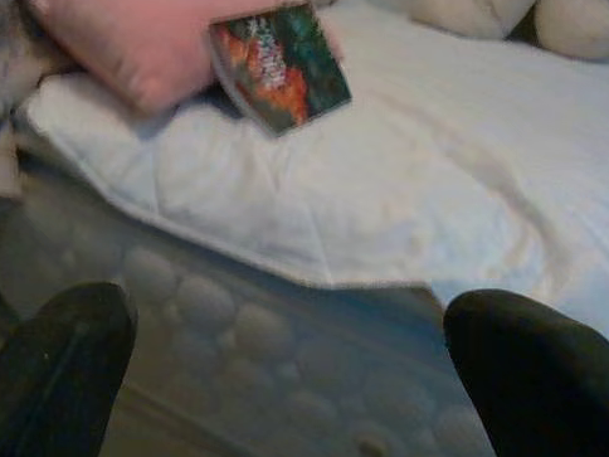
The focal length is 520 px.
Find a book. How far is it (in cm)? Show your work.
Position in the image: (278, 66)
Edge pixels: (253, 15), (303, 124)
Size in pixels = sqrt((303 - 253)^2 + (124 - 15)^2) = 120 px
True size: about 13.8 cm
Distance = focal length * true size / size in pixels = 520 * 13.8 / 120 = 59.8 cm
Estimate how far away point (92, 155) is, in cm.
52.4
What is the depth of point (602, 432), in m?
0.06
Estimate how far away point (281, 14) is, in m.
0.63
